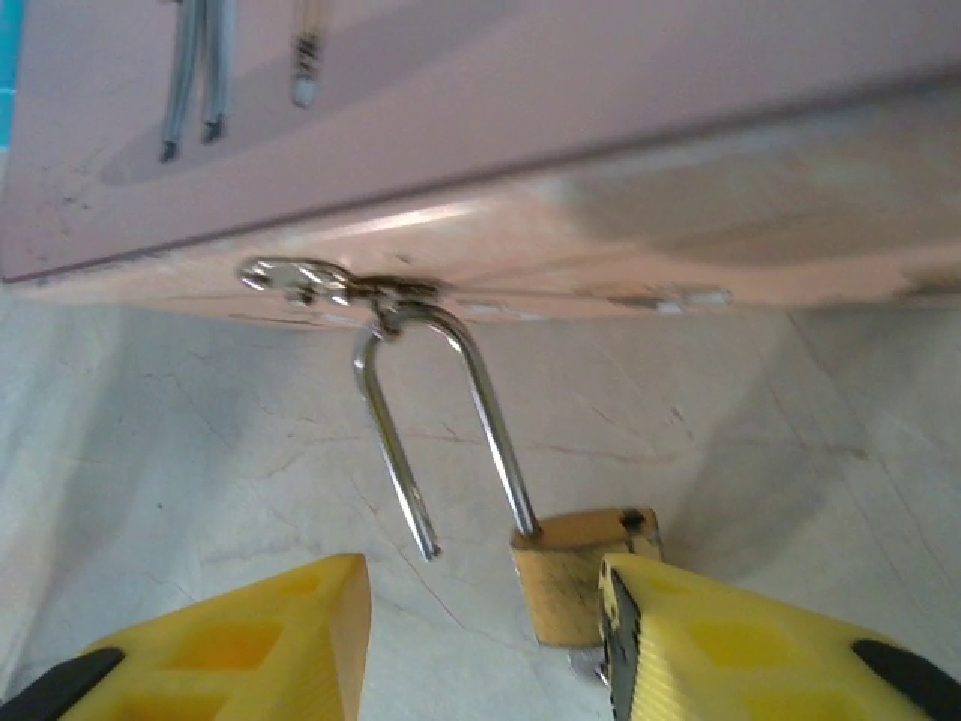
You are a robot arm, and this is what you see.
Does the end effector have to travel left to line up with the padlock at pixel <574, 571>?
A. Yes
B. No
B. No
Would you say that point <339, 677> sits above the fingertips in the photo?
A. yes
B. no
B. no
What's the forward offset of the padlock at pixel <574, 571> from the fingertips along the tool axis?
19 mm
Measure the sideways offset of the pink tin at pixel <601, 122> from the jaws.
right: 10 mm
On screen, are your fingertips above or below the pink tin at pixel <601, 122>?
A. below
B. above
A. below
